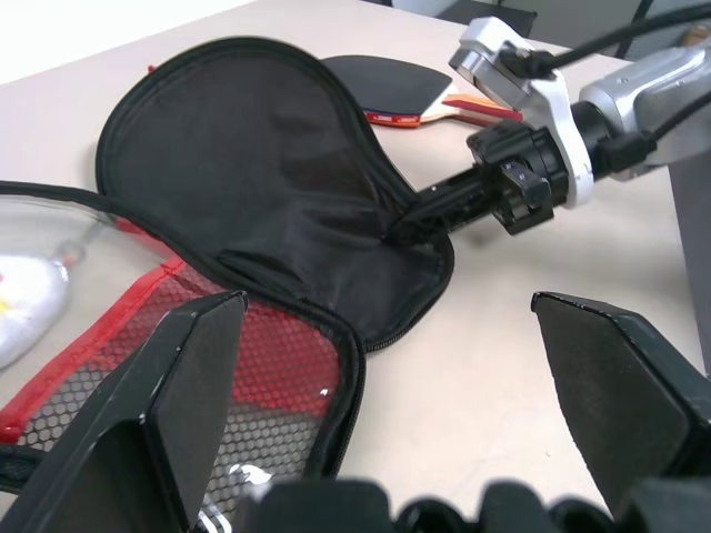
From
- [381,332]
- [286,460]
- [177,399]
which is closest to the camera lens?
[177,399]

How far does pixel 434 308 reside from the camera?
263mm

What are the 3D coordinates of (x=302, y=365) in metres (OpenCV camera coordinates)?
(-0.026, 0.049, 0.218)

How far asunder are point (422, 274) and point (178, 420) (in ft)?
0.736

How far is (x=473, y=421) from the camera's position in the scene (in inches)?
8.44

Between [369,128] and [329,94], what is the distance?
0.126ft

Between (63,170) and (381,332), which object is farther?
(63,170)

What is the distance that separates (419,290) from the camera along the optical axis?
26.8 centimetres

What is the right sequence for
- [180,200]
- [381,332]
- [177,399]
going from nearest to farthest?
[177,399] → [381,332] → [180,200]

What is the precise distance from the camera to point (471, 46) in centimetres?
24.3

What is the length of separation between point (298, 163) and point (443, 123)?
188mm

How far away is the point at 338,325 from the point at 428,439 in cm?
7.2

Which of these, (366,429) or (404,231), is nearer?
(366,429)

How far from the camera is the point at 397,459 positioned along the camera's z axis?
0.199m

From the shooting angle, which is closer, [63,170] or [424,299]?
[424,299]

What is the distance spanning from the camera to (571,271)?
0.295 m

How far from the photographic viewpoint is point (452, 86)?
489 mm

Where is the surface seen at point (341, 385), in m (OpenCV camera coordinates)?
(-0.007, 0.058, 0.214)

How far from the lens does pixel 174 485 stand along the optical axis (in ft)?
0.208

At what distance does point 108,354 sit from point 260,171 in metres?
0.166

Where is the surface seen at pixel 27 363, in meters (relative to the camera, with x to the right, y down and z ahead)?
(-0.159, 0.047, 0.211)

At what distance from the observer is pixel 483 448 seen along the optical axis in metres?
0.206

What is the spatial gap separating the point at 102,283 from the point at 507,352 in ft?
0.762
